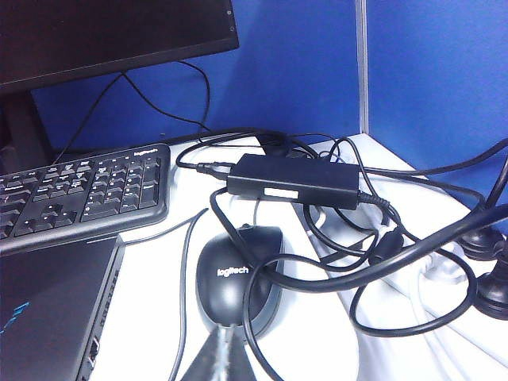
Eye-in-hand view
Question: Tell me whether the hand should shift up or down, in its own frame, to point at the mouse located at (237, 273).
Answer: down

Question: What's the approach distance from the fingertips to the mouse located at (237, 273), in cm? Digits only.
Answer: 10.6

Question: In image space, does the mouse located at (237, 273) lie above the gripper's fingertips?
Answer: yes

